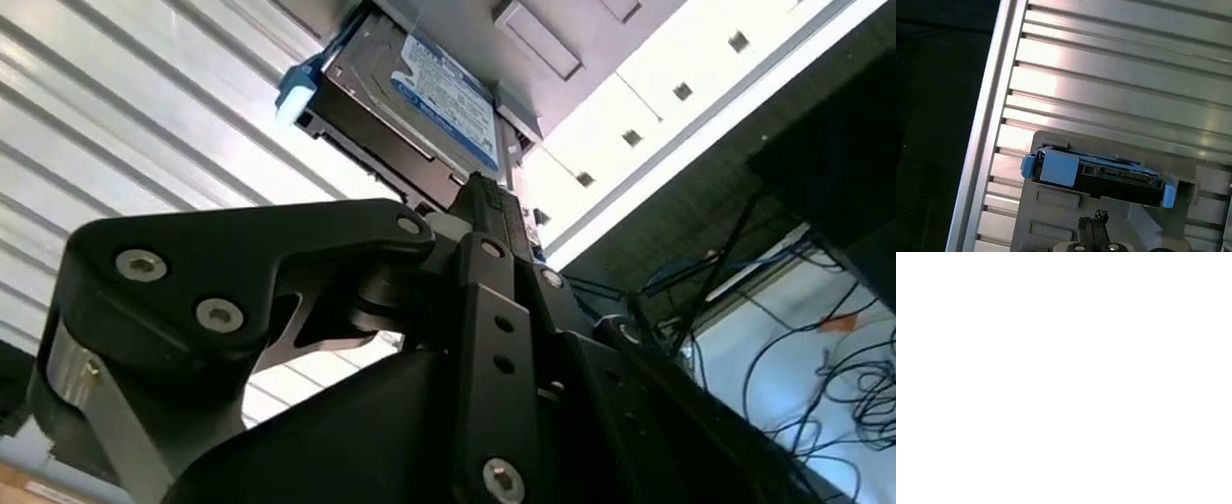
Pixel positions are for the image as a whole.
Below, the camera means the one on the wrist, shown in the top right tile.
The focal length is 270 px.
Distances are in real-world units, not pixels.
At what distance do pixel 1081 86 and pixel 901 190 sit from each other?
1.15 m

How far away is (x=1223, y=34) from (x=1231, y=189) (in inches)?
8.18

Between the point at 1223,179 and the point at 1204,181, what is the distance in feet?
0.08

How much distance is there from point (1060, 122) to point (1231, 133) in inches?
9.07

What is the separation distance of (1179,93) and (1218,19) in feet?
0.38

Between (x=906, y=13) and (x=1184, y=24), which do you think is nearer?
(x=1184, y=24)

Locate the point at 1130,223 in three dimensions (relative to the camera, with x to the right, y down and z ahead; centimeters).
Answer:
(8.6, 12.6, 34.4)

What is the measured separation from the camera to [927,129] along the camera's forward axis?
1.20 m

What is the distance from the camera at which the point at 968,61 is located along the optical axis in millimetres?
1195

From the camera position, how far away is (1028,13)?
36.9 cm

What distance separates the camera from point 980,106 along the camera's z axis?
14.49 inches

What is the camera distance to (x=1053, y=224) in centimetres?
35.0

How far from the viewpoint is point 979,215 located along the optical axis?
36.6 centimetres

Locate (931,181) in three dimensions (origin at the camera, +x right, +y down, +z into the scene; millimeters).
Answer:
(-571, 237, 1185)

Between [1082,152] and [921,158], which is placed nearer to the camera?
[1082,152]

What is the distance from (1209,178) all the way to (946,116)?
110.2 centimetres

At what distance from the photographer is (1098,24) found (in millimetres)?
363

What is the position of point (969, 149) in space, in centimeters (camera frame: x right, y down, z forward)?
(-12.6, 3.2, 36.8)

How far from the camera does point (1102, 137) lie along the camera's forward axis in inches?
14.15

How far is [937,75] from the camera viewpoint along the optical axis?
1.20 meters

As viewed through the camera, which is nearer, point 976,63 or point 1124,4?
point 1124,4
